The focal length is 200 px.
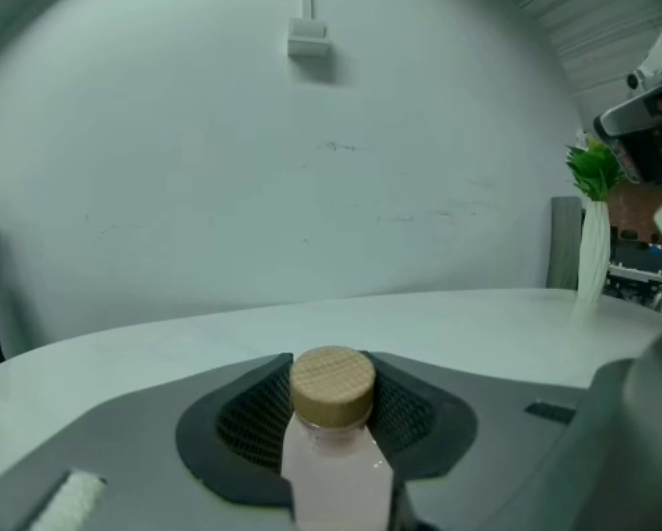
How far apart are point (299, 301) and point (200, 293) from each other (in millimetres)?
199

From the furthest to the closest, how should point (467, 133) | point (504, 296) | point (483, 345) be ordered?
point (467, 133)
point (504, 296)
point (483, 345)

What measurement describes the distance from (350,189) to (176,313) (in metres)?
0.435

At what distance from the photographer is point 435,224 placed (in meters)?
0.443

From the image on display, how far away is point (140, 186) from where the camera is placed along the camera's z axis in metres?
0.282

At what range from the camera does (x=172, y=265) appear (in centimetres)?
32.6

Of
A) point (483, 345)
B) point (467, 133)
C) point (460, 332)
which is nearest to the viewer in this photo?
point (483, 345)

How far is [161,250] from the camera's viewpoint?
1.036 feet

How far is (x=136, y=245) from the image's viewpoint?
30.0 cm

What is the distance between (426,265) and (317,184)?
31.1cm

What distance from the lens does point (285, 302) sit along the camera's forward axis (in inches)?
15.34

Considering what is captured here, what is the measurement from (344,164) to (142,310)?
52.1 cm

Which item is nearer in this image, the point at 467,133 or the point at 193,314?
the point at 193,314

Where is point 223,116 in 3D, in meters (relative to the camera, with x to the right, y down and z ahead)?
(-0.203, -0.285, 0.298)

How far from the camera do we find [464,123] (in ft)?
1.376

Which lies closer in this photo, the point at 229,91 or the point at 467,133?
the point at 229,91

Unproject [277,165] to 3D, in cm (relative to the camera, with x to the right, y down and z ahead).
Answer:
(-10.0, -18.6, 34.1)

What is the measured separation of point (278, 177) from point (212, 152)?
0.453 ft

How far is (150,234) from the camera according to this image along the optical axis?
1.000 feet

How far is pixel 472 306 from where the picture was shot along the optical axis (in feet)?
1.141

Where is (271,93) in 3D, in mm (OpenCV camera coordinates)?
(-115, -339, 310)

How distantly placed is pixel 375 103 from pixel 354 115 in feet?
0.215
